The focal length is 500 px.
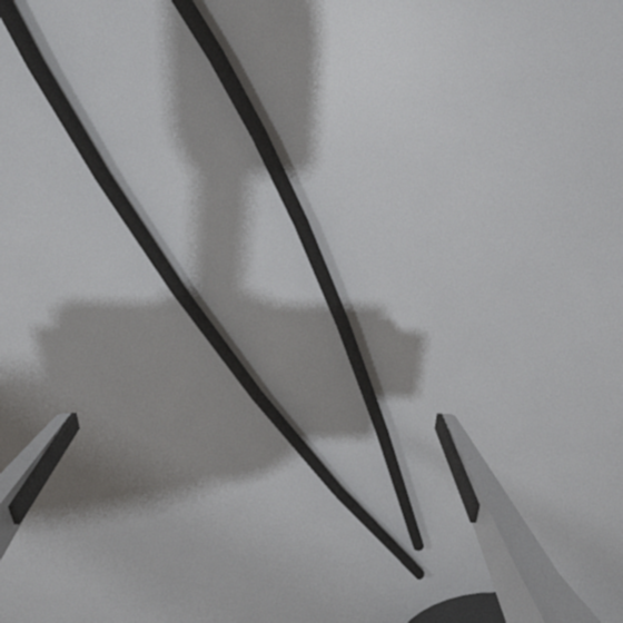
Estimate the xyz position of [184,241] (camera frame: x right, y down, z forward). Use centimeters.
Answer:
(-4.9, -2.7, 19.0)

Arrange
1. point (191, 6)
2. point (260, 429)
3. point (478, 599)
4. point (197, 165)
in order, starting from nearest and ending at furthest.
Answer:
1. point (191, 6)
2. point (197, 165)
3. point (260, 429)
4. point (478, 599)

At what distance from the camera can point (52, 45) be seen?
0.161 meters

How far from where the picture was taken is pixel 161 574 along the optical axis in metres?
0.277

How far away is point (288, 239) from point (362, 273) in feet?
0.104

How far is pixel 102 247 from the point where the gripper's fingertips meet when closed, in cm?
10.7

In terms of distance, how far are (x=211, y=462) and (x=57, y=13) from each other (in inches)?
7.42

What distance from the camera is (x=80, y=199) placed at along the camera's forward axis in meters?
0.183

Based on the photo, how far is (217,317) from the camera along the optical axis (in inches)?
8.06

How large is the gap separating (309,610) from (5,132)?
0.284 meters

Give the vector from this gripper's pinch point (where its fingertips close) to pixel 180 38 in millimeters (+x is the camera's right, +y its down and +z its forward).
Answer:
(-28, -115, 33)

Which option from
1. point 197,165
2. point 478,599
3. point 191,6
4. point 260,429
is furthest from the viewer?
point 478,599

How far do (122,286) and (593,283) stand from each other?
0.186 m

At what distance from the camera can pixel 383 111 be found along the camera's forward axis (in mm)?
169

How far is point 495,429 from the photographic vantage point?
0.229m

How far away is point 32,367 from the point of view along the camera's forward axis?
217 millimetres

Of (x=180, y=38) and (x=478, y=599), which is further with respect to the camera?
(x=478, y=599)

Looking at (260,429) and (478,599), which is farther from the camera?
(478,599)

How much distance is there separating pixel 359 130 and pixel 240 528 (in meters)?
0.204

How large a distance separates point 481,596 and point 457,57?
0.897 ft

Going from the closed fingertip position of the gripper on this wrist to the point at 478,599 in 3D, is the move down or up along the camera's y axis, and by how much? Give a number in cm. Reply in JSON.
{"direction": "down", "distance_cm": 13.3}

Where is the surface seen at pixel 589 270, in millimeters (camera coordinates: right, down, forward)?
(108, -16, 194)

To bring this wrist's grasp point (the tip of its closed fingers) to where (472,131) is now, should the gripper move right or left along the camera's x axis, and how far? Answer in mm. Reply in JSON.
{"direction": "right", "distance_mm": 69}

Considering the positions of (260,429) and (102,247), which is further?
(260,429)

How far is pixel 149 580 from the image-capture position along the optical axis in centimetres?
27.9

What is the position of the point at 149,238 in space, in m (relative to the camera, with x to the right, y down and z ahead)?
(-0.060, -0.027, 0.185)

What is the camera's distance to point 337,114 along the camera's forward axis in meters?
0.169
